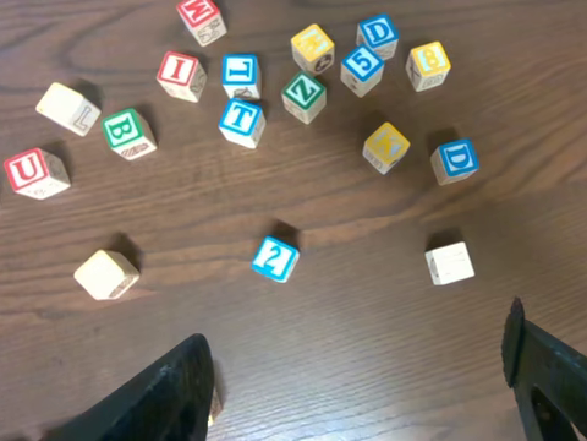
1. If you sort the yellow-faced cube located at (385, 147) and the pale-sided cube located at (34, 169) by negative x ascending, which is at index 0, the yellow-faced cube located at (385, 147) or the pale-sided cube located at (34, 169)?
The yellow-faced cube
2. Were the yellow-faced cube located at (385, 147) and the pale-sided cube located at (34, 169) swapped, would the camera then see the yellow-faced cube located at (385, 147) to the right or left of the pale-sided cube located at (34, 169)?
Left
